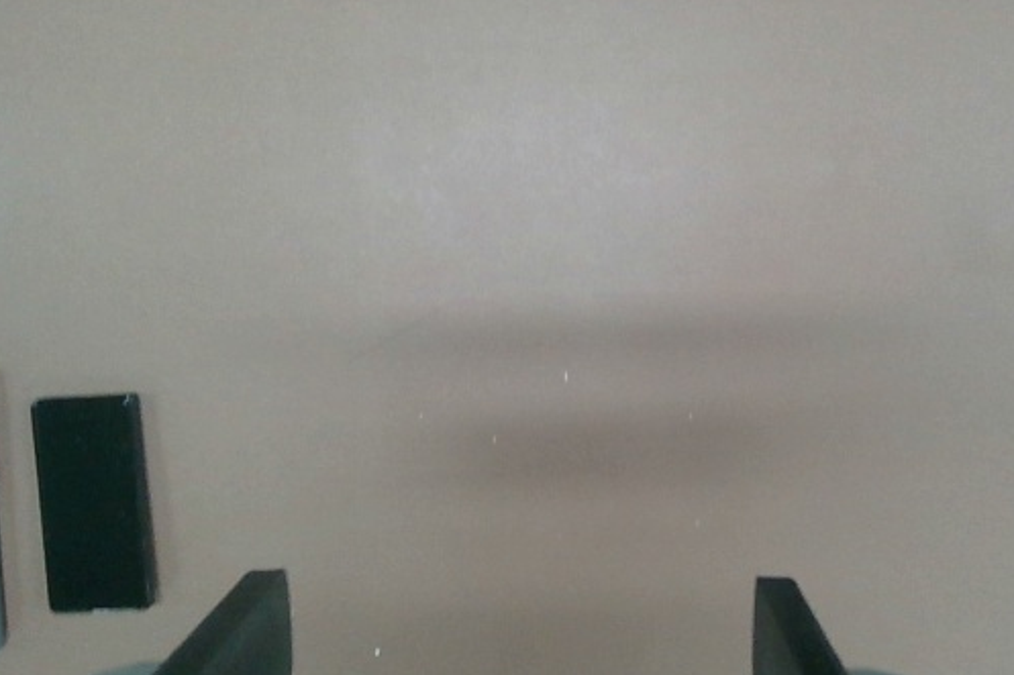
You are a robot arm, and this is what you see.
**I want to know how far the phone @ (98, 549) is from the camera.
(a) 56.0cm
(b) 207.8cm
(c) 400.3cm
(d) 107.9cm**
(a) 56.0cm

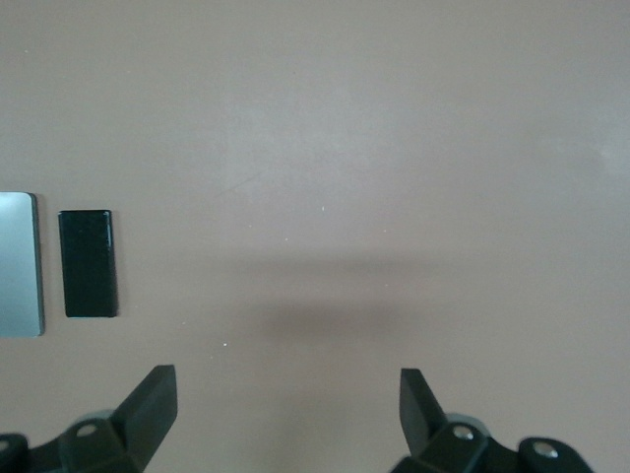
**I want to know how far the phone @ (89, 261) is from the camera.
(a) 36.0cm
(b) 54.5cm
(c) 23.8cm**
(b) 54.5cm

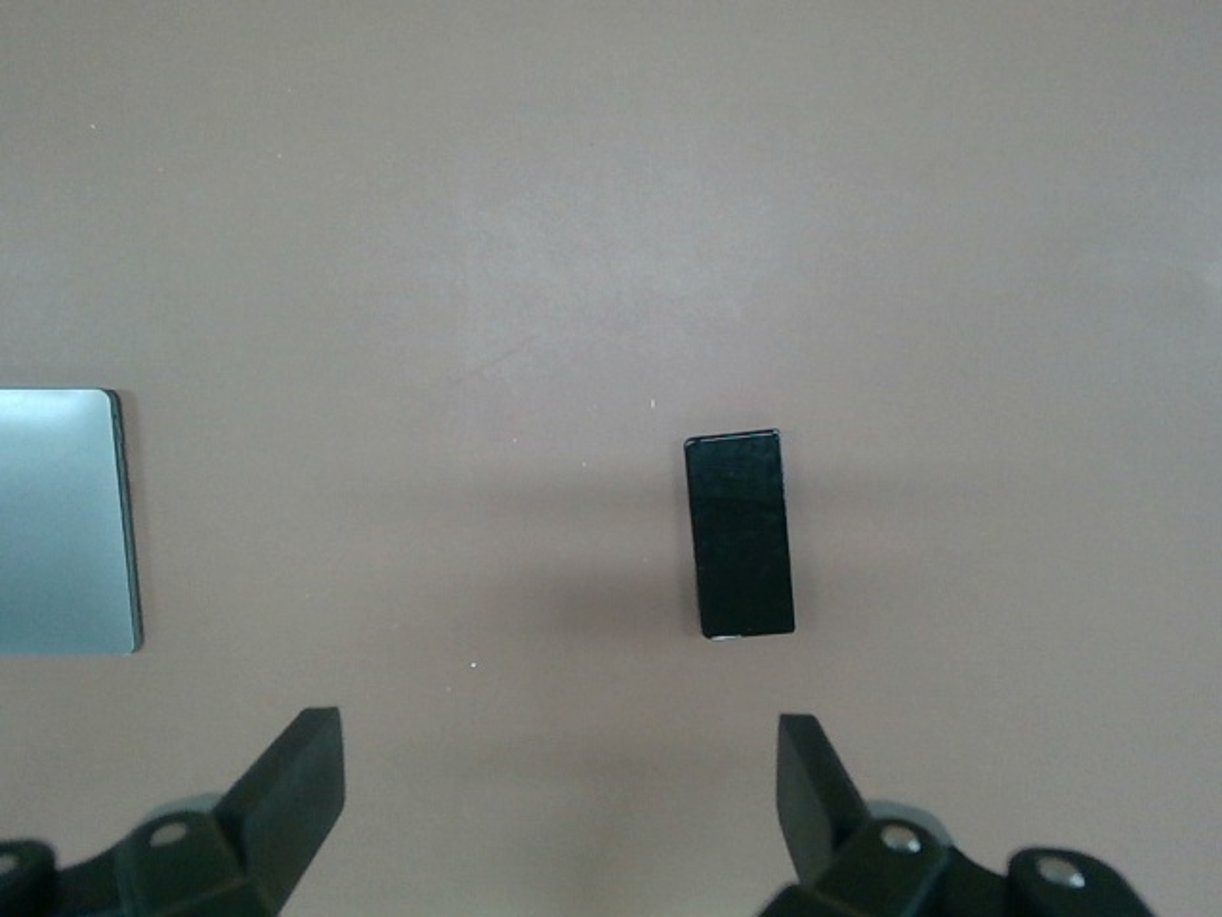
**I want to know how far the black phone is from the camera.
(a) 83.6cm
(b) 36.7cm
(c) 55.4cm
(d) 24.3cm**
(c) 55.4cm

